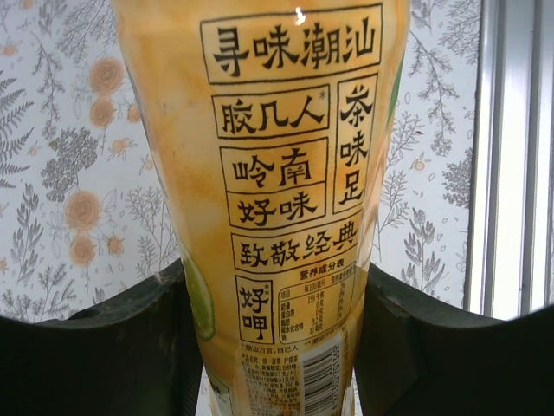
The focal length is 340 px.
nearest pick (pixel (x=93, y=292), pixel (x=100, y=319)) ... Pixel (x=100, y=319).
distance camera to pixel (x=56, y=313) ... 352mm.
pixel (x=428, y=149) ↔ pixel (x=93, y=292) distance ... 357mm.
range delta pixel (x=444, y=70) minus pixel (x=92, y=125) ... -53mm.
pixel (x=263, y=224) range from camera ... 64mm.
